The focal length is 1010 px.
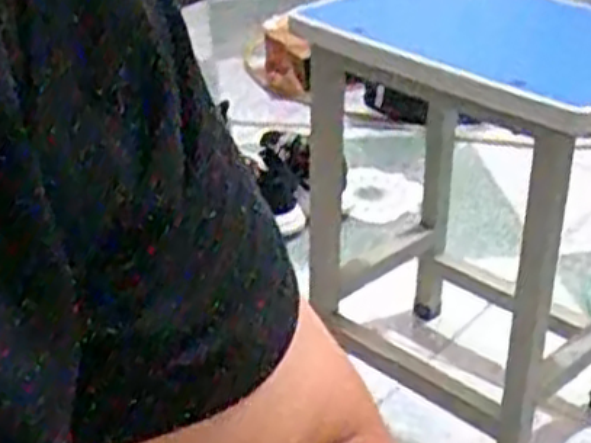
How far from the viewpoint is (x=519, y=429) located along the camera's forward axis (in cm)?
98.1

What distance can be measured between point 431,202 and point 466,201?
0.403 m

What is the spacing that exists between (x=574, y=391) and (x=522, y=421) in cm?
17.1

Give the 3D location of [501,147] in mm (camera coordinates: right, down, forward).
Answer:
(340, -122, 1659)

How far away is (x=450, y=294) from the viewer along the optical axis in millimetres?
1224

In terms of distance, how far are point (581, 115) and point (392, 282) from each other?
20.09 inches

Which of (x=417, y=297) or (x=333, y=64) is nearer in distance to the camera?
(x=333, y=64)

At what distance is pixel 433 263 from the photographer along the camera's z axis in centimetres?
124.1

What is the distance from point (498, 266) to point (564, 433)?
9.91 inches

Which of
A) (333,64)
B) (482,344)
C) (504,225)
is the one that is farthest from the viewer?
(504,225)

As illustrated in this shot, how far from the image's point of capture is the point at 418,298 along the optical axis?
4.159 ft

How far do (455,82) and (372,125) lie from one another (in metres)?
0.978

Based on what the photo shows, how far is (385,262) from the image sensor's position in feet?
4.215

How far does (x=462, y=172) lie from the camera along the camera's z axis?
166.8 cm

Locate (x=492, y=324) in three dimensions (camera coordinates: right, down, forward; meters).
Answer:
(0.233, 0.122, 1.187)

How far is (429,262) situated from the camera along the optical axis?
1.250 m

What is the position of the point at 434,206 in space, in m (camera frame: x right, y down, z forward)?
(0.166, -0.017, 1.201)

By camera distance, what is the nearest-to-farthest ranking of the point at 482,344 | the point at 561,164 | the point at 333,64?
the point at 561,164, the point at 333,64, the point at 482,344

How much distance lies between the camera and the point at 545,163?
0.856 m

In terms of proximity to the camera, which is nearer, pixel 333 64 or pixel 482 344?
pixel 333 64

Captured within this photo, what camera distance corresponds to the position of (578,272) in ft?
4.436

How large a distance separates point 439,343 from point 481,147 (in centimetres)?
56.9
